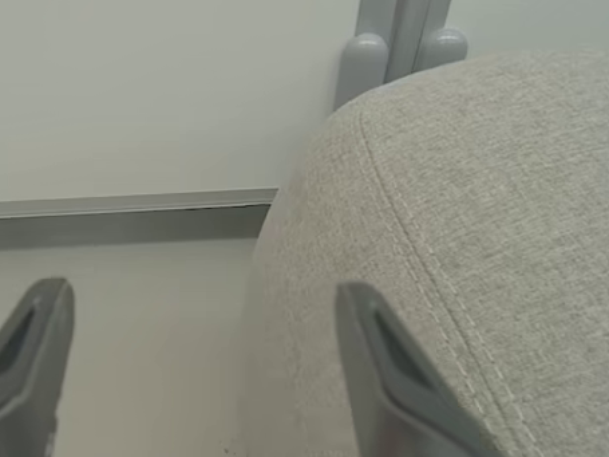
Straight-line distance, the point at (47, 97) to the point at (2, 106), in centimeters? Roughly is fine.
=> around 4 cm
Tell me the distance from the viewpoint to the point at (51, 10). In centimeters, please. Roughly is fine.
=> around 53 cm
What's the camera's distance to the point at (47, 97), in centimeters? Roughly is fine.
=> around 57 cm
